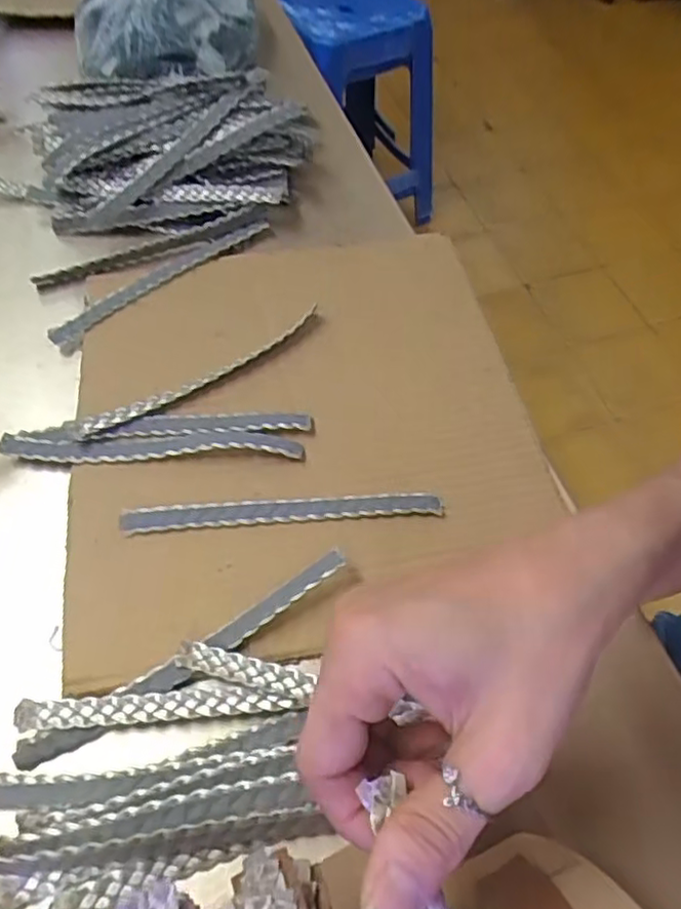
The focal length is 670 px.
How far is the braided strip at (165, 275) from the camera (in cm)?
46.9
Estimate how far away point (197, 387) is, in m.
0.399
